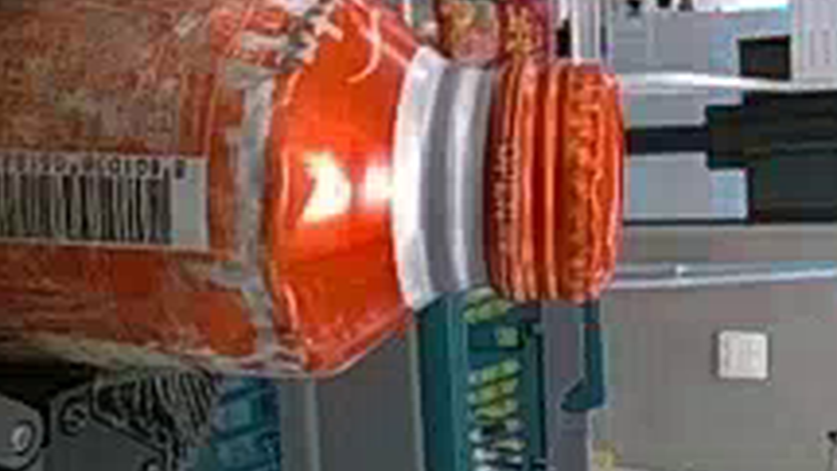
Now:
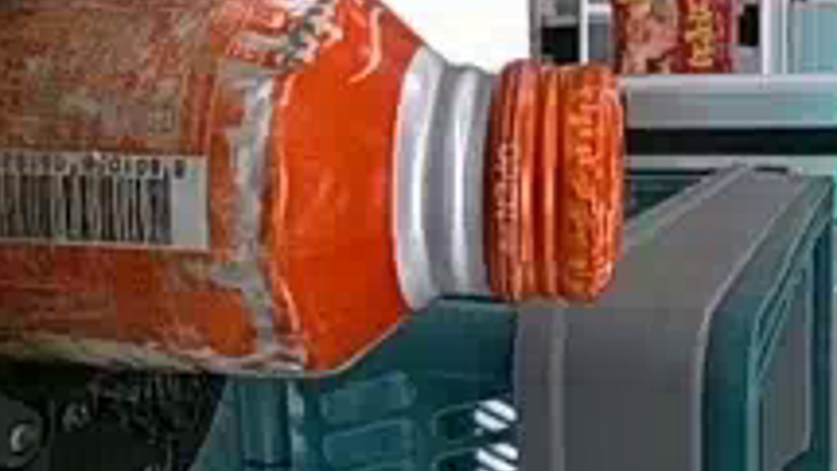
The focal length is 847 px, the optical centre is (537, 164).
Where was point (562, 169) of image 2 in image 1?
moved
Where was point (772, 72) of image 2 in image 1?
hidden
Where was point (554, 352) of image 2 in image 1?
hidden
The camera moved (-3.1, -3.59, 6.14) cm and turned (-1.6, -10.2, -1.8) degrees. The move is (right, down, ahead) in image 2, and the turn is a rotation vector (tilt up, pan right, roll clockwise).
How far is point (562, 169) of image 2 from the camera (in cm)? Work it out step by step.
Same point in image 1: it moved, so can't triangulate
Estimated depth ≈ 13.4 cm
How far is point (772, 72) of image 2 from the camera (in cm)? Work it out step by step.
Same point in image 1: hidden, so can't triangulate
Estimated depth ≈ 123.9 cm
